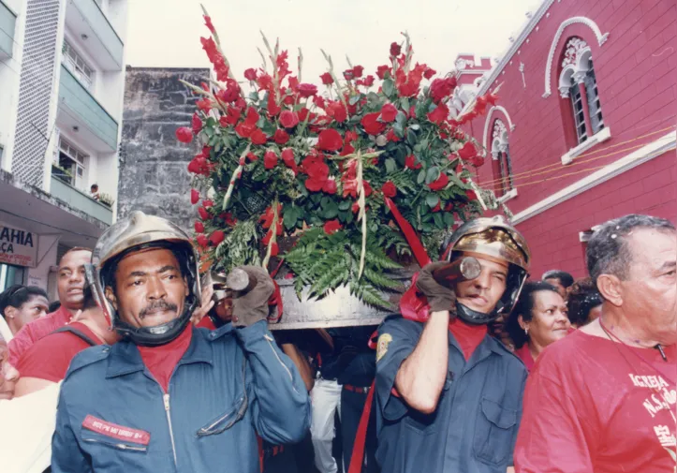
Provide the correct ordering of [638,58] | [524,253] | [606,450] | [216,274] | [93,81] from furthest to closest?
[93,81] > [638,58] > [524,253] > [216,274] > [606,450]

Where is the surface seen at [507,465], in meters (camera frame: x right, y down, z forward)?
(0.69, 0.93, 2.06)

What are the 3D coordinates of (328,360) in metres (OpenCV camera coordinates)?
(-0.06, 0.75, 3.06)

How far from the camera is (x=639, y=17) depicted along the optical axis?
753 centimetres

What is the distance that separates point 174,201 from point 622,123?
11133 mm

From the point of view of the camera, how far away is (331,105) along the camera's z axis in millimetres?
2350

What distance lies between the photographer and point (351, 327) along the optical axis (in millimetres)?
2701

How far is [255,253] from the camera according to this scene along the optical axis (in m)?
2.32

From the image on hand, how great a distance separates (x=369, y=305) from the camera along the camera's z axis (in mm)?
2205

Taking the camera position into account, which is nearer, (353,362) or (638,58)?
(353,362)

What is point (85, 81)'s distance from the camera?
15633 millimetres

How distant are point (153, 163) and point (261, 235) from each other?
1415 cm

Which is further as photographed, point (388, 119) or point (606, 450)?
point (388, 119)

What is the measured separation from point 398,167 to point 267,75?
0.75 meters

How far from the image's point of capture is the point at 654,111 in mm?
7238

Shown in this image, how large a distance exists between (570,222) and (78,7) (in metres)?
13.1

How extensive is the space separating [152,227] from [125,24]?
17.9 meters

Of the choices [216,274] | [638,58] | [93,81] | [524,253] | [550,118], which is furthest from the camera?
[93,81]

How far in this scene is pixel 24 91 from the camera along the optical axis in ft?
36.0

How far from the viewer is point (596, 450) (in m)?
1.66

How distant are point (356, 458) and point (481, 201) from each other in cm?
130

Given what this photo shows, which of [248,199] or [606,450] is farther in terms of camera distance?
[248,199]

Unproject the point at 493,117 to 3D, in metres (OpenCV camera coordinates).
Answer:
(4.05, -3.10, 13.20)
